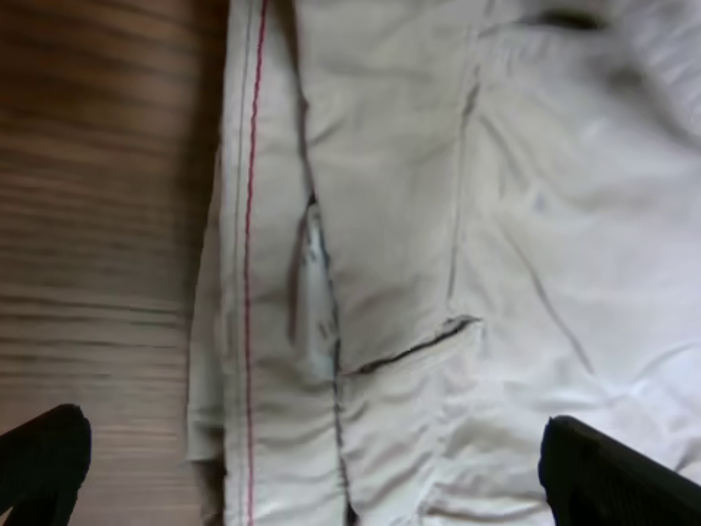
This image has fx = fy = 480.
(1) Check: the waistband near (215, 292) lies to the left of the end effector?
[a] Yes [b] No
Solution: [a] Yes
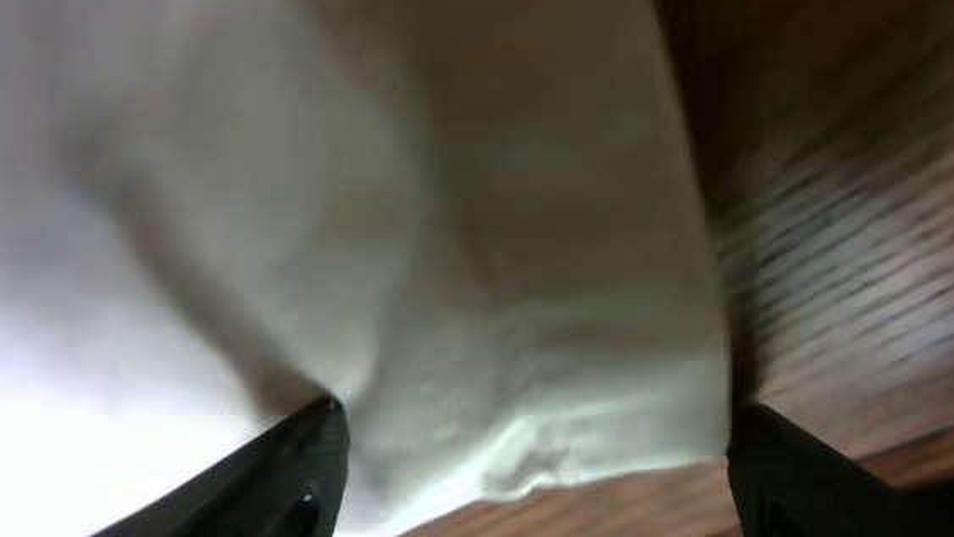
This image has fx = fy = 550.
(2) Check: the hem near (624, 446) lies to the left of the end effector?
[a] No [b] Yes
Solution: [a] No
